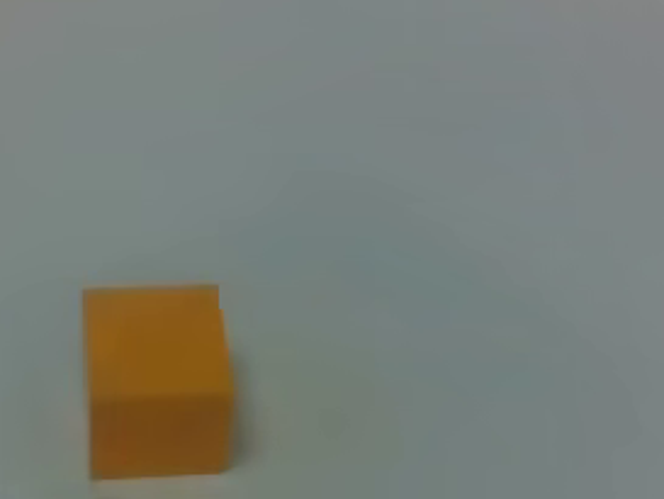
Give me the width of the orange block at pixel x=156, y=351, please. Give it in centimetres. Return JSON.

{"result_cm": 4.0}

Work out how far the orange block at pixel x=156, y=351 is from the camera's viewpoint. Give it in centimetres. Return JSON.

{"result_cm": 41.6}

